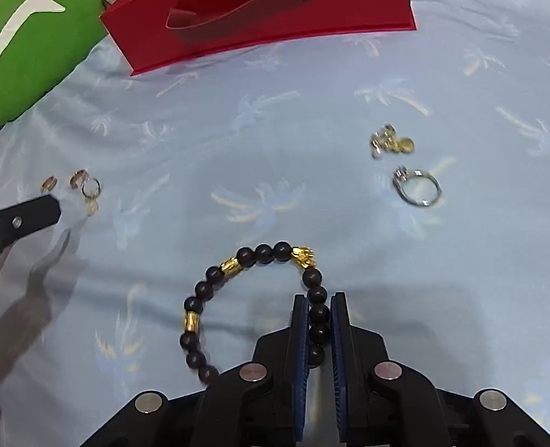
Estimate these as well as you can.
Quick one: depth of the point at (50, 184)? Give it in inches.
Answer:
10
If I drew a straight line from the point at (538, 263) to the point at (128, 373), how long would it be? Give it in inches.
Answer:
7
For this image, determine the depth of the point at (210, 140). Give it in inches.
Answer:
9
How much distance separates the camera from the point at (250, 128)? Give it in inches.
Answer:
9
